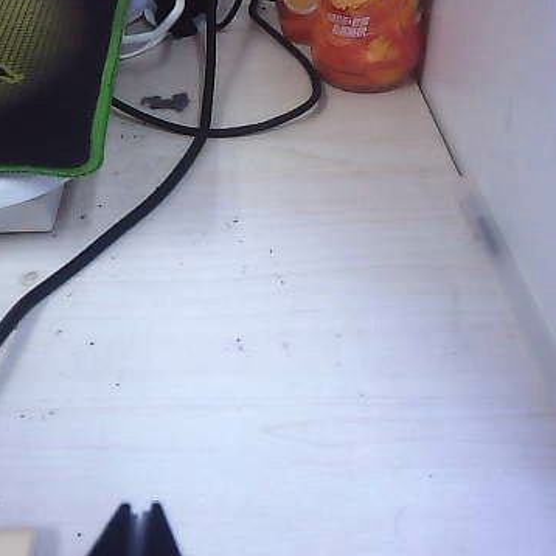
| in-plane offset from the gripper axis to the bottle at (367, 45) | right: 9.7 centimetres, down: 4.3 centimetres |
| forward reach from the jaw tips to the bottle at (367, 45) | 35.2 centimetres |
